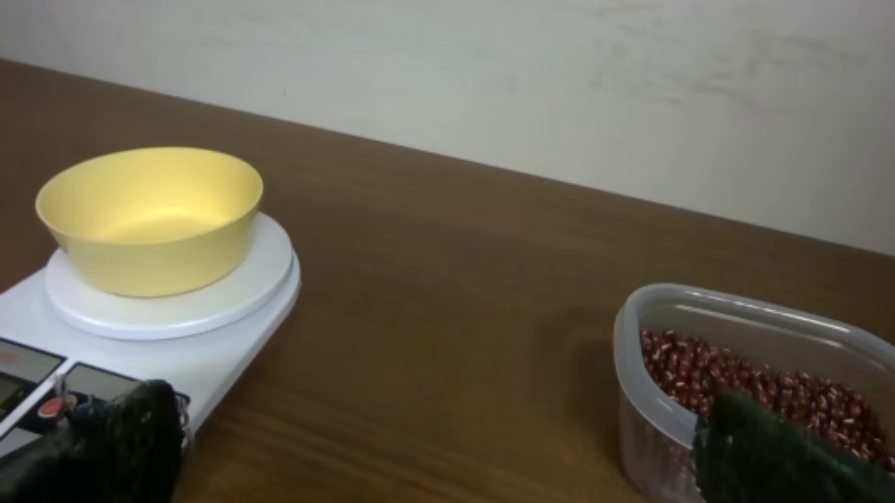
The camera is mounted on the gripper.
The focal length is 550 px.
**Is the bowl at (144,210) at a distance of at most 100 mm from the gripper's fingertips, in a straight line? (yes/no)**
no

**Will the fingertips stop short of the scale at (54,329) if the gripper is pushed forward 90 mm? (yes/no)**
yes

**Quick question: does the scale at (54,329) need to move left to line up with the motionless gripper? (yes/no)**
no

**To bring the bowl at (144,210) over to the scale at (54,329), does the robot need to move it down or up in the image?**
down

